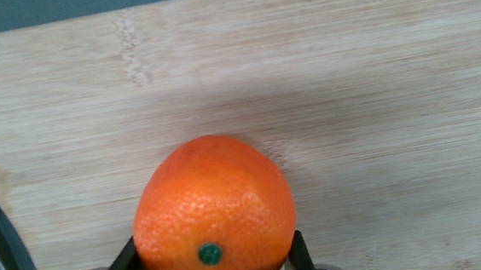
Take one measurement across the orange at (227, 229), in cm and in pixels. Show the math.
True size ≈ 6.3 cm
Edges: (145, 188), (285, 258)
Size in the image = √((285 − 145)² + (258 − 188)²) = 157 px
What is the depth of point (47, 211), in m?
0.176
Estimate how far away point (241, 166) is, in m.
0.129
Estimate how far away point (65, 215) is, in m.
0.177
